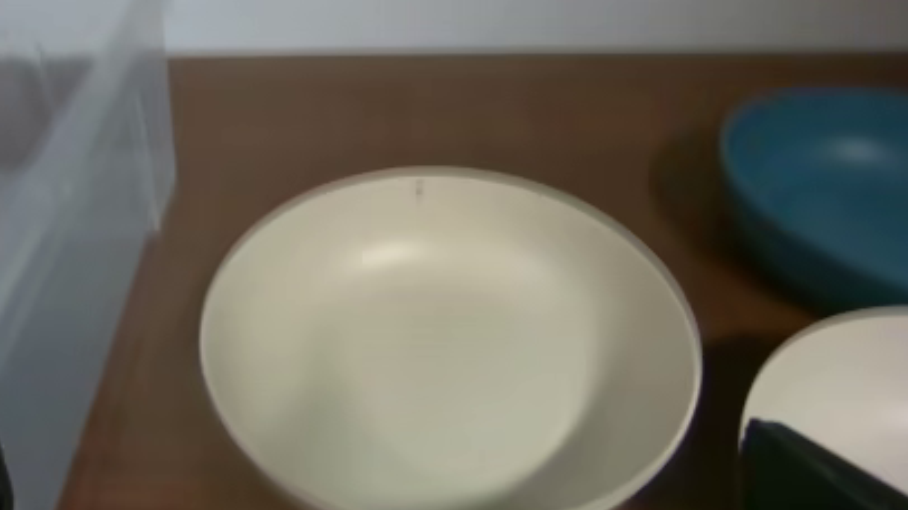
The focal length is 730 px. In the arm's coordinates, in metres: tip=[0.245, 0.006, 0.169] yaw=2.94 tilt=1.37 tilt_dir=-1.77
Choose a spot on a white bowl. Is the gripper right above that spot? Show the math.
White bowl: pixel (455, 345)
Where the gripper would land: below the picture
Error right in the picture: about 0.045 m
Error up in the picture: about 0.187 m
Picture right, in the arm's axes = (cos(yaw), sin(yaw)) = (cos(2.94), sin(2.94)) = (-0.980, 0.200)
Picture up, in the arm's axes = (-sin(yaw), cos(yaw)) = (-0.200, -0.980)
Move = error right * picture right + error up * picture up = 0.045 * (-0.980, 0.200) + 0.187 * (-0.200, -0.980) = (-0.082, -0.174) m
Target = tip + move = (0.245, 0.006) + (-0.082, -0.174) = (0.163, -0.168) m
Length of the move = sqrt((-0.082)^2 + (-0.174)^2) = 0.192 m
Lined up (within 0.02 m)? 0.192 >= 0.02, so no
